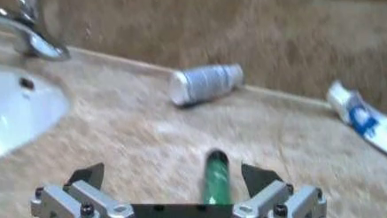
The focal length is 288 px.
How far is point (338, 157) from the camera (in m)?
0.33
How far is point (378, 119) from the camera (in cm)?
37.5
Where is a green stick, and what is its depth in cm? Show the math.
Position in the image: (215, 176)
Edge pixels: (204, 176), (229, 176)
Size in the image = 229 - 204 = 25 px
True size: about 2.4 cm
Distance from the camera = focal length * true size / size in the image = 288 * 2.4 / 25 = 27.6 cm
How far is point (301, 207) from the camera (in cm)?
13.6
